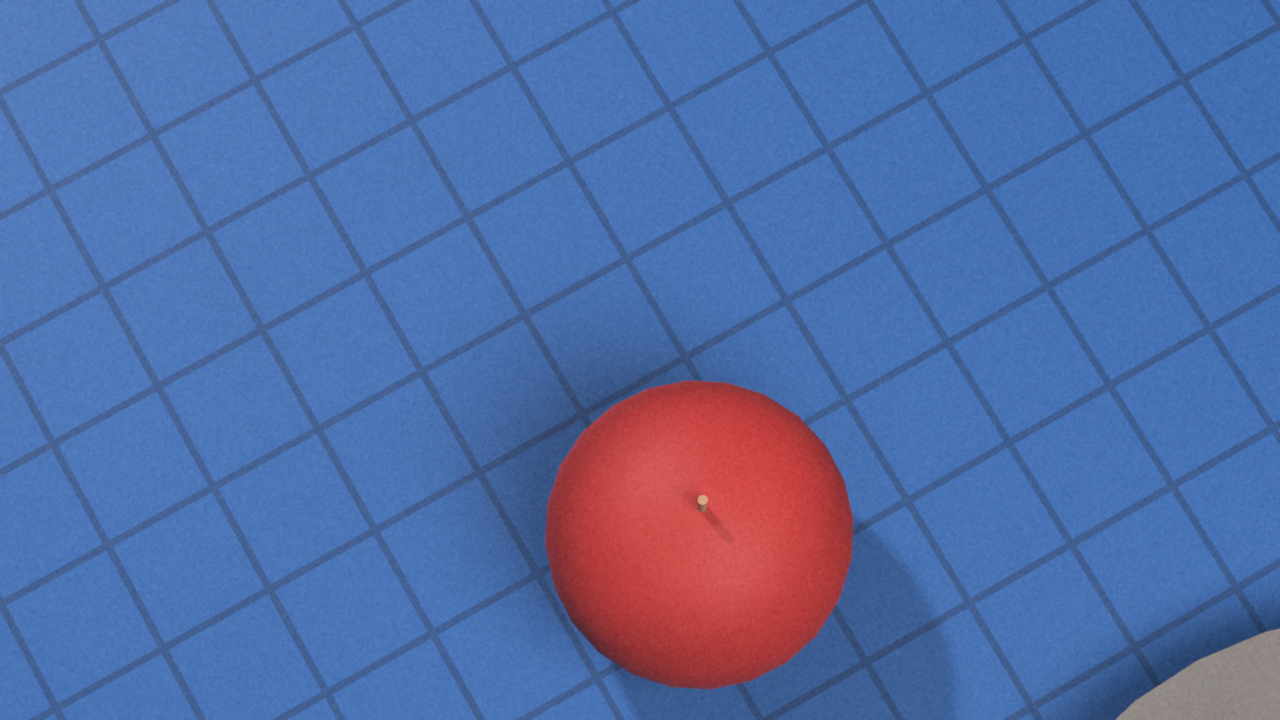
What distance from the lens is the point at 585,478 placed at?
0.79m

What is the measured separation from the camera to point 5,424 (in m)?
0.85

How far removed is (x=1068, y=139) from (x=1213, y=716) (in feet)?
0.57

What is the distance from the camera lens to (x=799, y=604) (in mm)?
781

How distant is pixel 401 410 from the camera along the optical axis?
2.806 ft

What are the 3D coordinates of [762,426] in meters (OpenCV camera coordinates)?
(0.032, 0.017, 0.786)

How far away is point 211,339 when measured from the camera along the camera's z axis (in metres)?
0.86

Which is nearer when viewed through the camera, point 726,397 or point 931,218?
point 726,397

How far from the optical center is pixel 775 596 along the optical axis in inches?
30.55

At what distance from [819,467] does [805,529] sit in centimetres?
1.9

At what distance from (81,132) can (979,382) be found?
26.7cm

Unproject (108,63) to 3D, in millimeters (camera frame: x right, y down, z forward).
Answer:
(-154, -86, 879)

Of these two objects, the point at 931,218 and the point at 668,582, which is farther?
the point at 931,218

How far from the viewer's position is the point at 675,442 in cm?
77.9

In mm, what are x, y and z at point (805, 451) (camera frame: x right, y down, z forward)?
(43, 24, 789)

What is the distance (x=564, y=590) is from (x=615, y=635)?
0.02 metres

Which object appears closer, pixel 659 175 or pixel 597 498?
pixel 597 498

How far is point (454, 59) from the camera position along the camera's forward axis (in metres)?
0.88

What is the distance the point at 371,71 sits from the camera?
879mm

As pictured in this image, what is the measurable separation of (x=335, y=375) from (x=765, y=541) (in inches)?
5.96
